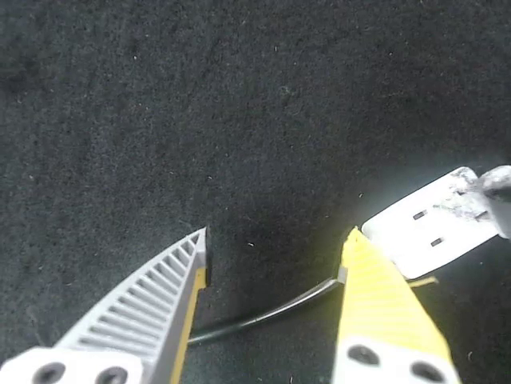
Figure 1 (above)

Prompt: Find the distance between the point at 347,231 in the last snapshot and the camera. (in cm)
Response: 15.5 cm

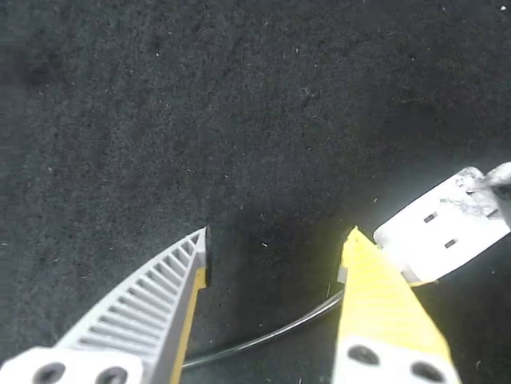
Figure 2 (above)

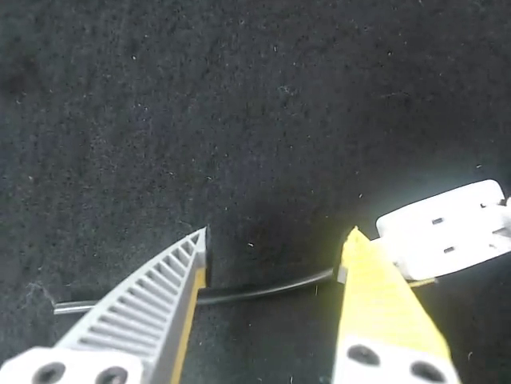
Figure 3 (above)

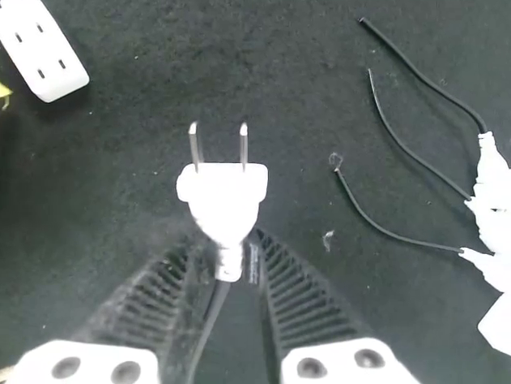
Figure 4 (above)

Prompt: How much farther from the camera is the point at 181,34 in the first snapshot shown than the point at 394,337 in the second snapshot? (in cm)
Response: 7.7 cm

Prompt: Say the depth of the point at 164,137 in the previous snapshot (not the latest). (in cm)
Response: 15.4 cm

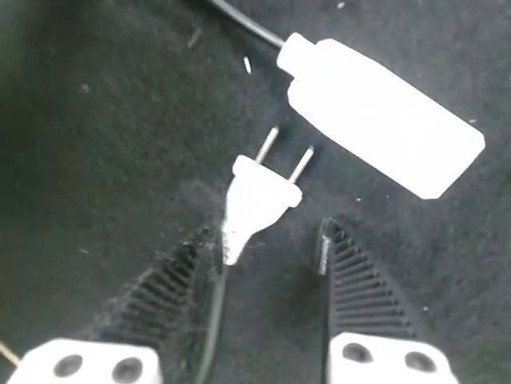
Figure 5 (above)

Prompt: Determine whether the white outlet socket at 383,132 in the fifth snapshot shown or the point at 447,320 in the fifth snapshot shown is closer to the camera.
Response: the white outlet socket at 383,132 in the fifth snapshot shown

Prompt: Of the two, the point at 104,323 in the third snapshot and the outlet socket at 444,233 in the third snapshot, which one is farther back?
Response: the outlet socket at 444,233 in the third snapshot

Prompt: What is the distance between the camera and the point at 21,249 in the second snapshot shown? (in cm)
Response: 14.6 cm

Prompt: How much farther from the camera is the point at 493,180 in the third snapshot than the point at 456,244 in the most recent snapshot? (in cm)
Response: 2.4 cm

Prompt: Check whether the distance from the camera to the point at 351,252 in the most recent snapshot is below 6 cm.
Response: no

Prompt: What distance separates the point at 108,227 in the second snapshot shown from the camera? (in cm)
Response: 14.9 cm

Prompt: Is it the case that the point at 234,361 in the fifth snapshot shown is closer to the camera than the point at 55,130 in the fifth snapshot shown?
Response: no

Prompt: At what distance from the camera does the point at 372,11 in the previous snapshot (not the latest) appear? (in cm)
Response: 26.8 cm

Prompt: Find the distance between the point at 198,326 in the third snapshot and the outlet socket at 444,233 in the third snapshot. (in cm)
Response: 10.3 cm

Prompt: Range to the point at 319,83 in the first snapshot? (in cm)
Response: 16.1 cm

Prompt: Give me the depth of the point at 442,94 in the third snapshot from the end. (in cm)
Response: 16.3 cm

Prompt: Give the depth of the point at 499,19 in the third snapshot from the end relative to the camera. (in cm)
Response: 16.9 cm

